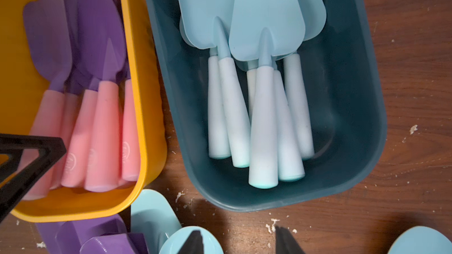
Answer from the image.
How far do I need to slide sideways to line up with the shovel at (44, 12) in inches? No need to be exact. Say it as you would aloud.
Left by nine inches.

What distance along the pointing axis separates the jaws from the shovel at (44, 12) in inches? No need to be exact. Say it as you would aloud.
Eight inches.

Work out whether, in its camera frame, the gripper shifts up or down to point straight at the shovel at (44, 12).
Up.

